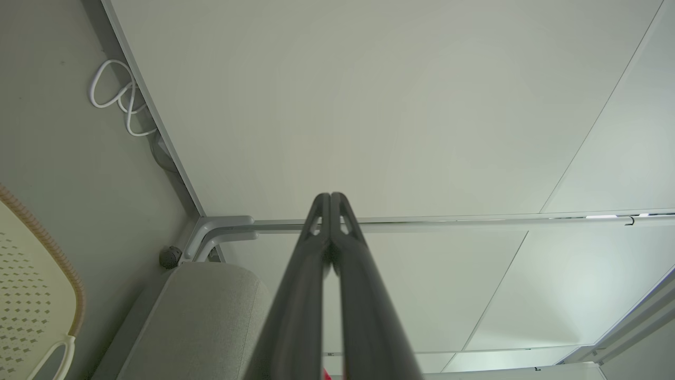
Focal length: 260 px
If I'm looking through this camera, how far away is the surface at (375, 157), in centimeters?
75.6
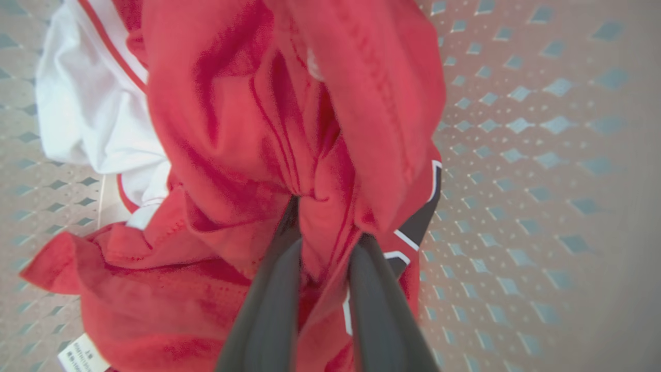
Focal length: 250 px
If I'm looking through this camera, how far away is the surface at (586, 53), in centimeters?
6.4
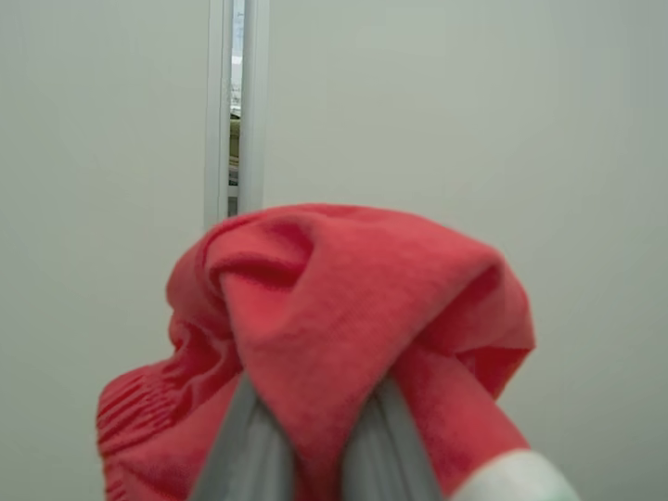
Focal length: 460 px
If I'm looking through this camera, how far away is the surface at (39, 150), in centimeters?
53.5
